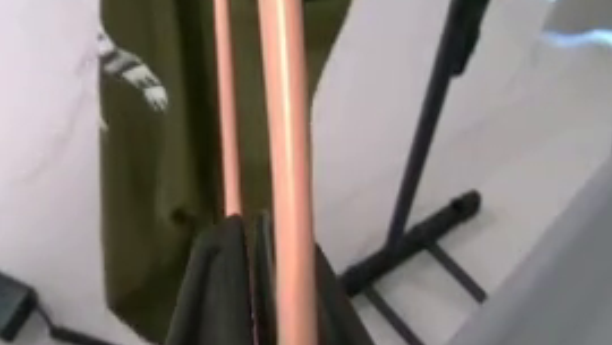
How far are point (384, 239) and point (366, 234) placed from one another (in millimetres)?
33

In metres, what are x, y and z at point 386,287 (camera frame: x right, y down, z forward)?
(0.135, 0.196, 1.281)

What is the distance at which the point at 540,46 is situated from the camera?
163.6cm

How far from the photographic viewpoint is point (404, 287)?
1283 millimetres

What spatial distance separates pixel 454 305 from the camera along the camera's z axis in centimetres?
126.9

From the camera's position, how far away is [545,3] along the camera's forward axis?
67.09 inches

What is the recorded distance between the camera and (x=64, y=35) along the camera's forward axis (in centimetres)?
158.4

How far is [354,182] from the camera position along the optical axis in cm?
140.4

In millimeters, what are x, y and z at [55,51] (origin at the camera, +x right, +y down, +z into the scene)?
(-536, -262, 1554)

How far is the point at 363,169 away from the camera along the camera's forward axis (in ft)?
4.678

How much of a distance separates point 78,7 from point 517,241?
1044 millimetres

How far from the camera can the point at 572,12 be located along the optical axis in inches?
63.40

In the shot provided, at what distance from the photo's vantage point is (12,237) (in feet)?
4.163

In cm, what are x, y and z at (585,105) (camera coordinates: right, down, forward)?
(53.6, -12.4, 155.0)
